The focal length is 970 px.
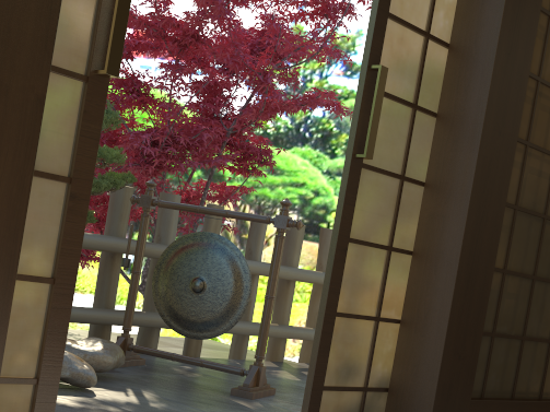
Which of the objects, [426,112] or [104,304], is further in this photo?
[104,304]

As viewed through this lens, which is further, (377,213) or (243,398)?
(243,398)

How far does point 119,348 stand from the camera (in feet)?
15.8

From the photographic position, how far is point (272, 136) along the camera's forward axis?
10365 mm

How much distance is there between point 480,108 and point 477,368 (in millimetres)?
1011

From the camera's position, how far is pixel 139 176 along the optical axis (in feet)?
23.9

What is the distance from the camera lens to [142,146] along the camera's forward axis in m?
6.54

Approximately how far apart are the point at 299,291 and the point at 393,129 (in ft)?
23.6

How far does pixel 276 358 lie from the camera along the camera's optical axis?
7.07 metres

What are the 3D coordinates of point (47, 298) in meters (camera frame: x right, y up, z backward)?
(-0.56, -0.23, -2.33)

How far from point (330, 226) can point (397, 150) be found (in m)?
7.17

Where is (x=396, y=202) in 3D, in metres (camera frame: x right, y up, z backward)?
(0.42, 0.01, -3.42)

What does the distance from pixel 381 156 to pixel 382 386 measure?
2.70ft

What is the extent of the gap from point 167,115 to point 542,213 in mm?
3518

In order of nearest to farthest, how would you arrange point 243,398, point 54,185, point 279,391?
point 54,185, point 243,398, point 279,391

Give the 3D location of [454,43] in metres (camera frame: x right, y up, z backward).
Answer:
(0.63, 0.57, -3.54)

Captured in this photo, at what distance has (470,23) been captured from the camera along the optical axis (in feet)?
11.5

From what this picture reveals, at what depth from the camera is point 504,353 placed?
3.90m

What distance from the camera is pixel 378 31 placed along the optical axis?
323 cm

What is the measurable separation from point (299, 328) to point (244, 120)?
5.21ft

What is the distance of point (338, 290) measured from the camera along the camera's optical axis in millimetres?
3200

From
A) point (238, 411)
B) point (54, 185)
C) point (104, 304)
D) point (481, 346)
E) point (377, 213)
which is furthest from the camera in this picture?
point (104, 304)

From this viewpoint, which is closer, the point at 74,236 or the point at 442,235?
the point at 74,236
